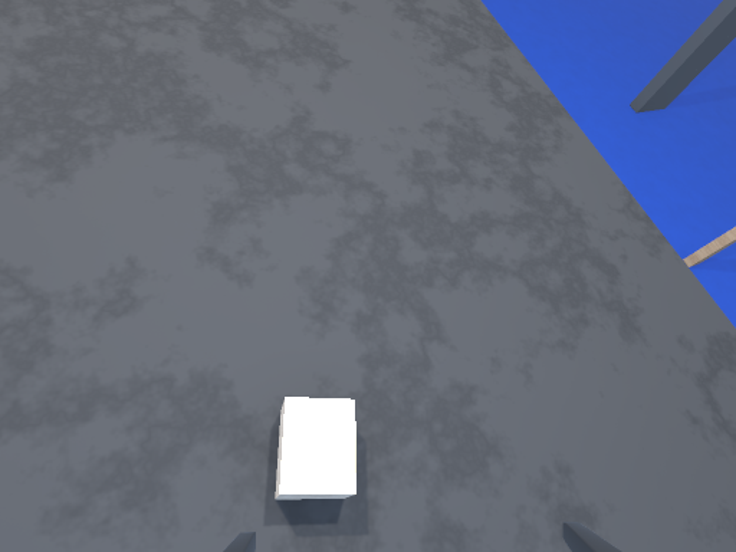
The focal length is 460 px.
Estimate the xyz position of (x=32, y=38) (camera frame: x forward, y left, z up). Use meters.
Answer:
(0.322, 0.237, 0.168)

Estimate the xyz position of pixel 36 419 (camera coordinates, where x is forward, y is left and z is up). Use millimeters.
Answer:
(211, 153, -66)

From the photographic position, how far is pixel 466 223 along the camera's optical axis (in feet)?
1.094

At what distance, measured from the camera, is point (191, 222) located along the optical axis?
0.919 feet

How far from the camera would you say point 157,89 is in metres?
0.326

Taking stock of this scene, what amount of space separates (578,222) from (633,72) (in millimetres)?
2400

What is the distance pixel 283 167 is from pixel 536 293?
7.75 inches

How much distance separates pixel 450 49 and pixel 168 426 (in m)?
0.403

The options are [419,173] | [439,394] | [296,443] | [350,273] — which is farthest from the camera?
[419,173]

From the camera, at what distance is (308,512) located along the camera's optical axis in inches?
8.59

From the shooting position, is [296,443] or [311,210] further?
[311,210]

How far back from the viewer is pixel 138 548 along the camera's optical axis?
7.73 inches

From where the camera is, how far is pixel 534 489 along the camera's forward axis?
250mm

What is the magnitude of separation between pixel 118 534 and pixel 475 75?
43.1cm

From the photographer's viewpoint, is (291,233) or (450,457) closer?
(450,457)

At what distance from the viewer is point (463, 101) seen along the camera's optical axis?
1.325 ft

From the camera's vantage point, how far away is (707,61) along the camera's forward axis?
1.913 m

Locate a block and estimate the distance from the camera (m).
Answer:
(316,449), 0.207 m
